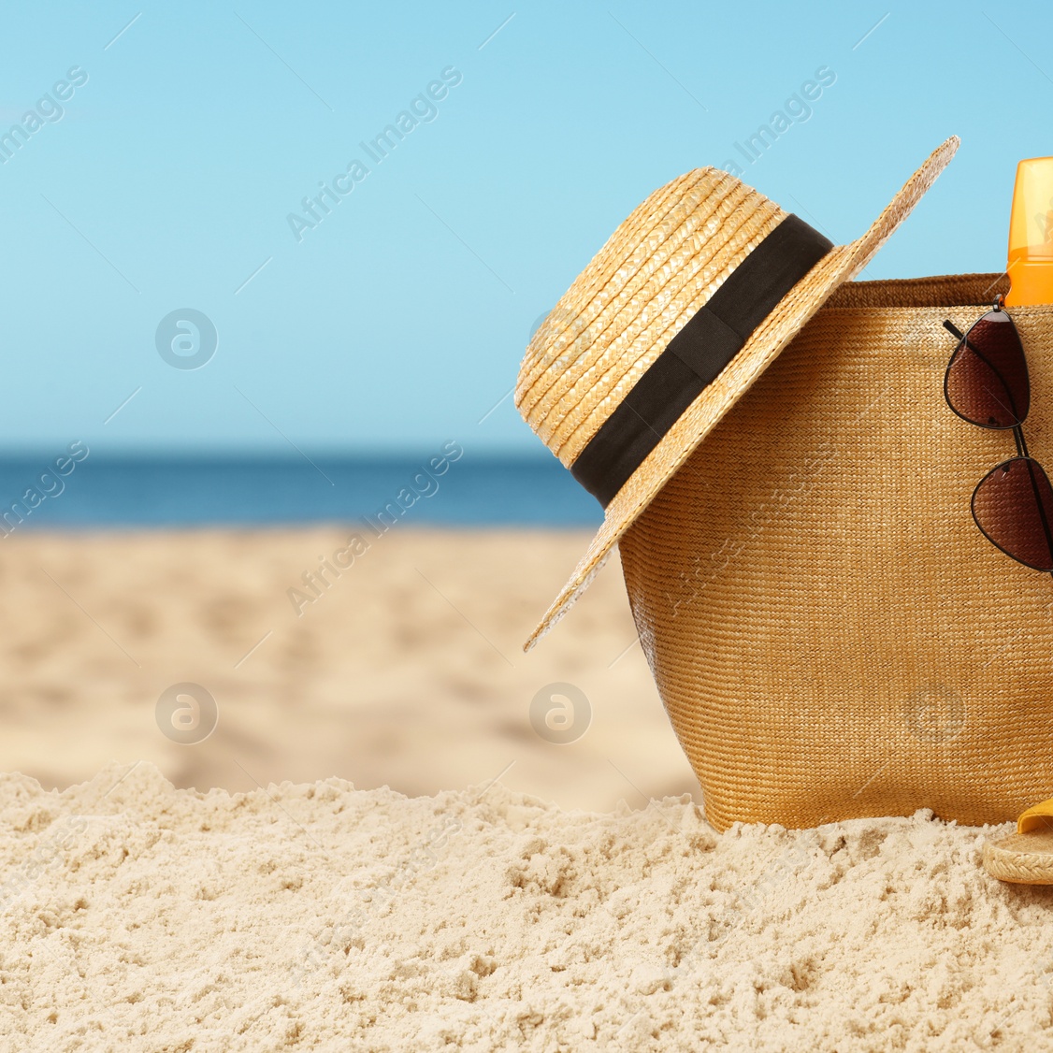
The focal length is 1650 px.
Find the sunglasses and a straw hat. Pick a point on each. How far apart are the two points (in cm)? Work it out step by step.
Sunglasses: pixel (1004, 407), depth: about 91.5 cm
Straw hat: pixel (677, 334), depth: about 94.0 cm
Difference in the image plane: about 18.8 cm
Depth difference = 94.0 - 91.5 = 2.5 cm
Total distance = sqrt(difference in the image plane^2 + depth difference^2) = sqrt(18.8^2 + 2.5^2) = 19.0 cm
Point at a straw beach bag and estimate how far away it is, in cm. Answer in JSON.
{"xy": [931, 615], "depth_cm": 94.8}
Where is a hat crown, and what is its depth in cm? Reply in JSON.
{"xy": [635, 302], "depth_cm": 95.5}
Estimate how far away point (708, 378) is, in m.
0.94
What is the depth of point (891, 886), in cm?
90.6
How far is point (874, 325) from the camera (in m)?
0.93
